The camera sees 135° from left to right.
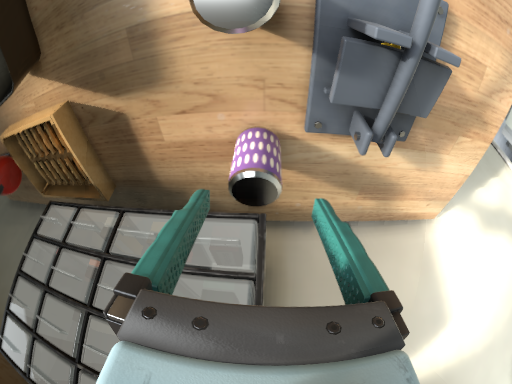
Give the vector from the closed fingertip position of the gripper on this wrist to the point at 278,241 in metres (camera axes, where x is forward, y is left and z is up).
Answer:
(0.239, -0.038, -0.085)

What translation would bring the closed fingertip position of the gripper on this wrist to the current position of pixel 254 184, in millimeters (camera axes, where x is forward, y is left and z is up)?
(54, 6, 17)

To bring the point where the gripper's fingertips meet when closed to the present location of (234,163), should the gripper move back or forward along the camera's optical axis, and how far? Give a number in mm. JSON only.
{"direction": "forward", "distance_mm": 67}

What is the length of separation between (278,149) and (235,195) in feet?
0.249

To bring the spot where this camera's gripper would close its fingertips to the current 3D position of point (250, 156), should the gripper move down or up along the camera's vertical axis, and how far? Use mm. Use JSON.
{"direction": "up", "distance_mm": 46}

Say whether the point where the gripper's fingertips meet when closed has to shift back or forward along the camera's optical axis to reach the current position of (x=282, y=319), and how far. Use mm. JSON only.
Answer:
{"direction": "back", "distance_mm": 114}

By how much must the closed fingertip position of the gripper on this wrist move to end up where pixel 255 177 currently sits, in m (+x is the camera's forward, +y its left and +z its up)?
(0.046, 0.005, 0.023)

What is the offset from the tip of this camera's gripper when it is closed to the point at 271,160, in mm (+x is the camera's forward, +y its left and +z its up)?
(61, -12, 42)

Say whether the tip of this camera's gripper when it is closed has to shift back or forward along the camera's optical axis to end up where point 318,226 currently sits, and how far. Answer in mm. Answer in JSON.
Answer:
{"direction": "back", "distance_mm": 19}

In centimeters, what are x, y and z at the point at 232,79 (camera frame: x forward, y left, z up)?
(22.0, 2.6, 12.5)

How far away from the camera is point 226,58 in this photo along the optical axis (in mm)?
201

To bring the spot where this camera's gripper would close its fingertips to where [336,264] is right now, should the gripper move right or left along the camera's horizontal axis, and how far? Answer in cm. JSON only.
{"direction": "right", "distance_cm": 3.9}

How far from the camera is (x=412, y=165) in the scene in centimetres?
29.4

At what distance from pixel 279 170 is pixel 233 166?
0.050 meters

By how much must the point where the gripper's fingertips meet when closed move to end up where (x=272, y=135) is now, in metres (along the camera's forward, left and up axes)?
(0.092, -0.016, 0.078)

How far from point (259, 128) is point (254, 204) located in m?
0.093

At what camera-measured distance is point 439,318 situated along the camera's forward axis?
0.266 m

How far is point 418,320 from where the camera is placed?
27.5cm

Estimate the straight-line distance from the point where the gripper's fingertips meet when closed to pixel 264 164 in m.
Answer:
0.064

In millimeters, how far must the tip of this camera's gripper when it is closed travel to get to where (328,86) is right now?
148
